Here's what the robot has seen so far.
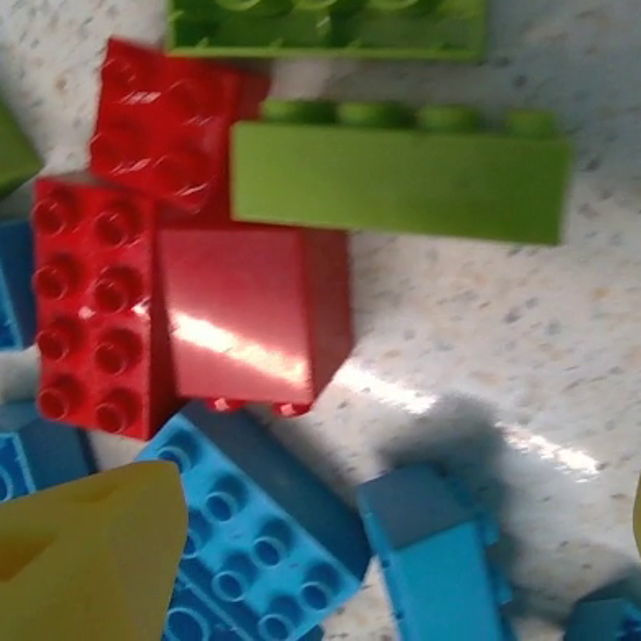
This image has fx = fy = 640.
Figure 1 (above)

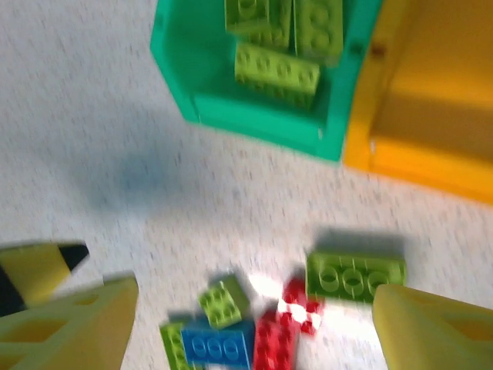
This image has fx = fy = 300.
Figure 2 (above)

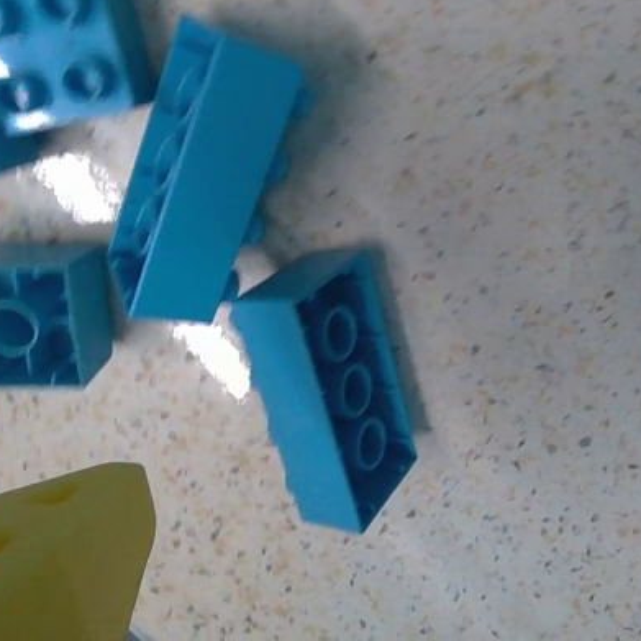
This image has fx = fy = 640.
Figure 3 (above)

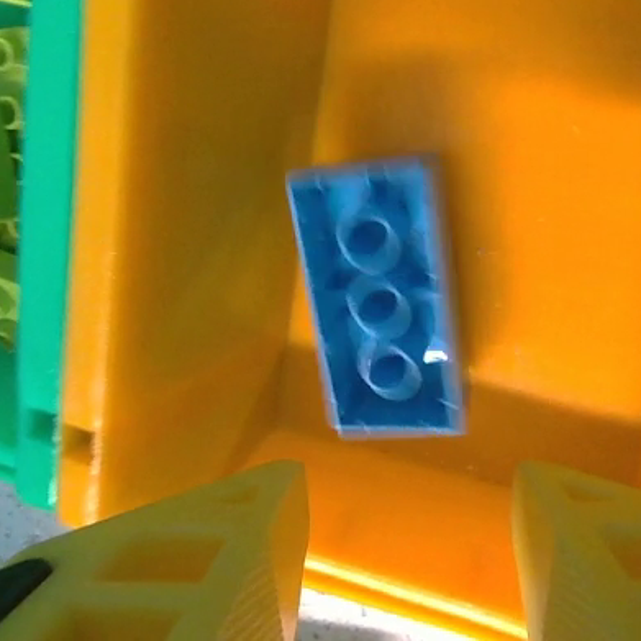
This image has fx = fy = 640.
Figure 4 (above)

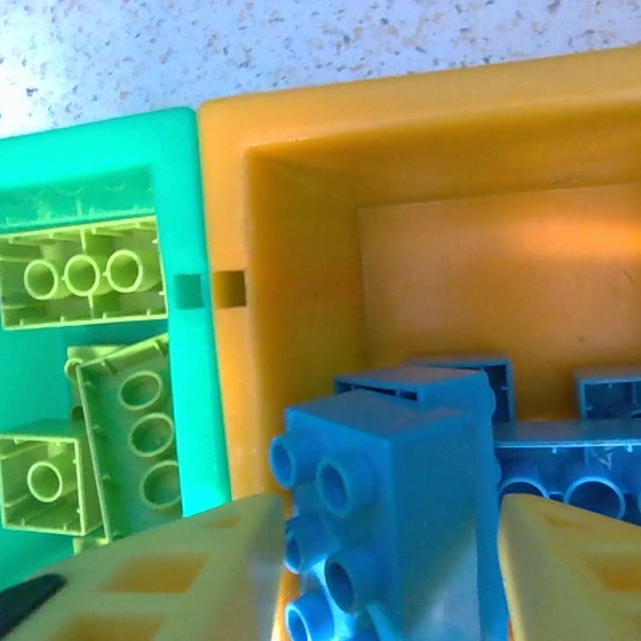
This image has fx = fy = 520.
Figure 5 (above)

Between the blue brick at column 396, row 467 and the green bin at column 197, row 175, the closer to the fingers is the blue brick.
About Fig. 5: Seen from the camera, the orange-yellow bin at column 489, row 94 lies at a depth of 8.4 centimeters.
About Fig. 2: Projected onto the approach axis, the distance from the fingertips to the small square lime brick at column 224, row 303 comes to 11.3 centimeters.
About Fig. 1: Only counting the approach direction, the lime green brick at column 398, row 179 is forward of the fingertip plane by 4.5 centimeters.
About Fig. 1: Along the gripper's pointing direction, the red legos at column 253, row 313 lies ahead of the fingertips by 4.6 centimeters.
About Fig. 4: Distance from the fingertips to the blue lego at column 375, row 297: 6.0 centimeters.
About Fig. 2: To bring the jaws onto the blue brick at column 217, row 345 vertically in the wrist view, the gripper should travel 16.1 centimeters down.
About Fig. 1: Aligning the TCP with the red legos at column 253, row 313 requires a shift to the left.
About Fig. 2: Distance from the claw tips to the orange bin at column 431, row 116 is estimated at 16.8 centimeters.
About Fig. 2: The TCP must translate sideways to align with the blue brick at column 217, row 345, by 2.7 centimeters left.
